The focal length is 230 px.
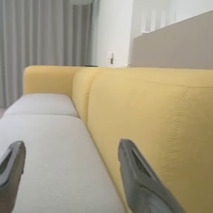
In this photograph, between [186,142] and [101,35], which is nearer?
[186,142]

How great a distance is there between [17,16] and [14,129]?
9.026 ft

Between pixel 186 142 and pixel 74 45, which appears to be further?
pixel 74 45

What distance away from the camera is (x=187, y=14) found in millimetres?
1544

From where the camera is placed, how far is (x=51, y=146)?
0.872m

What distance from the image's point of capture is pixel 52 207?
1.716 feet

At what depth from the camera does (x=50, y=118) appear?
1386mm

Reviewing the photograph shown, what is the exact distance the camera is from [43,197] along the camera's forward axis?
0.546 m

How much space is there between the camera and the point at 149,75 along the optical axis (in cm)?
72.1

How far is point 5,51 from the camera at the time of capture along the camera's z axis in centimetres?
331.9

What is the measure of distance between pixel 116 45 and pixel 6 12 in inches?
80.25

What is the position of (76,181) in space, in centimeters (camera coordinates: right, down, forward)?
(-8.4, 21.3, 64.3)

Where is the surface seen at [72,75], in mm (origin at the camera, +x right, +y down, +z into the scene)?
(-394, -357, 2671)

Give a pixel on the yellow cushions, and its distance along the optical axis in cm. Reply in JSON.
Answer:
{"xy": [181, 143], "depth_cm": 48.7}

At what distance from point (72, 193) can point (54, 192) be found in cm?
4.8

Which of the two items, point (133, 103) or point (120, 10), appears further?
point (120, 10)

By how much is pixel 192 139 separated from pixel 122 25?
1642 millimetres

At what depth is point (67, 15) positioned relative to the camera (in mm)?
3438

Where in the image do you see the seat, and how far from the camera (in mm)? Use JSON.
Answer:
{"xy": [49, 166], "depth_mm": 695}
